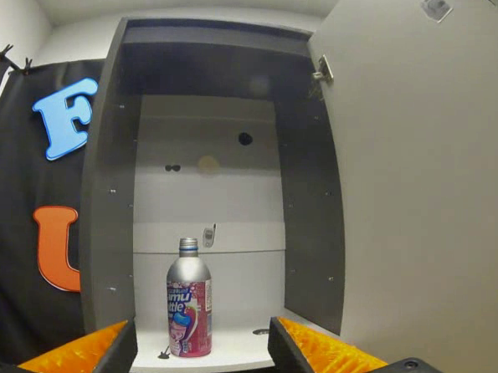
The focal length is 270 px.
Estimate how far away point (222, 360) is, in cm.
30.0
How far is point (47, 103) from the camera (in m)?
0.795
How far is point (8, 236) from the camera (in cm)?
66.1
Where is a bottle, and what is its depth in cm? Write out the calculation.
Position in the image: (189, 272)
Edge pixels: (167, 297), (211, 297)
Size in the image = 211 - 167 = 44 px
True size ≈ 5.5 cm
Depth = focal length × true size / size in the image = 270 × 5.5 / 44 = 33.8 cm
